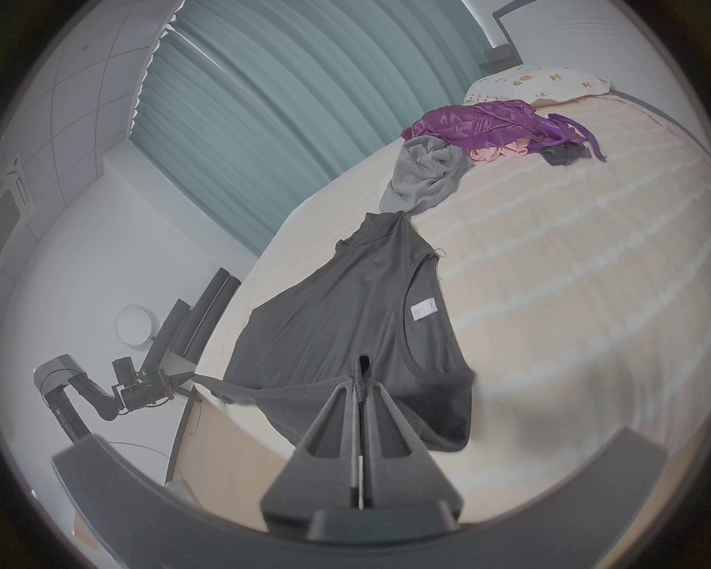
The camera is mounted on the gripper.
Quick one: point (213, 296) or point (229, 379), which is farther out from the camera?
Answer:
point (213, 296)
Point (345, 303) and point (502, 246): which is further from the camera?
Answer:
point (345, 303)
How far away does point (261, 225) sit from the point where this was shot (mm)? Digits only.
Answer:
2288
